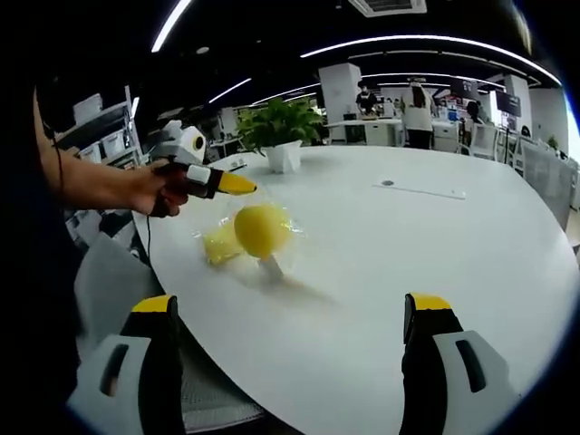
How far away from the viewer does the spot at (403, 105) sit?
Approx. 195.5 cm.
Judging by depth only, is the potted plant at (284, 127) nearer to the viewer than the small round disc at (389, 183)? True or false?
False.
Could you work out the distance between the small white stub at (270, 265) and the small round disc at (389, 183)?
Approx. 44.2 cm.
